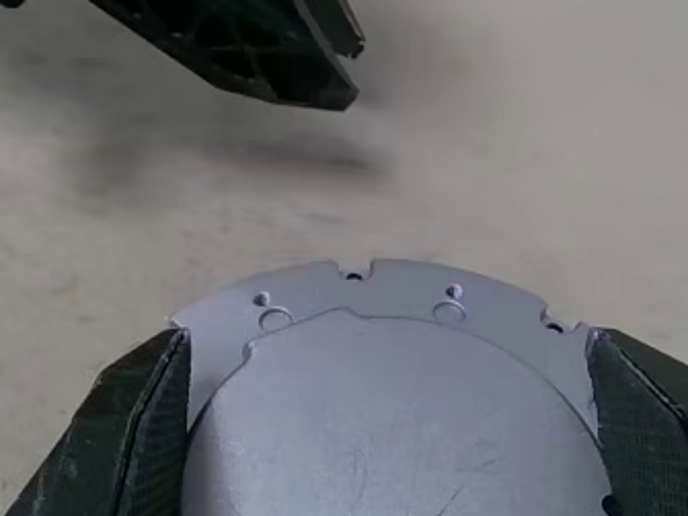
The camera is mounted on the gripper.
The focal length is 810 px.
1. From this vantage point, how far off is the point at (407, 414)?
10.1 cm
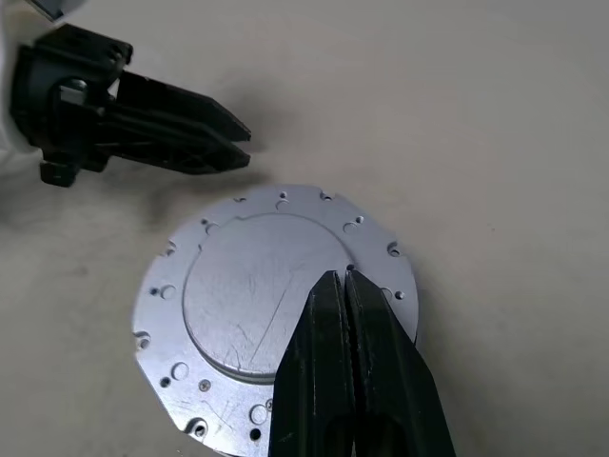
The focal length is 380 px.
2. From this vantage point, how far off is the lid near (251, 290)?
10.7 cm
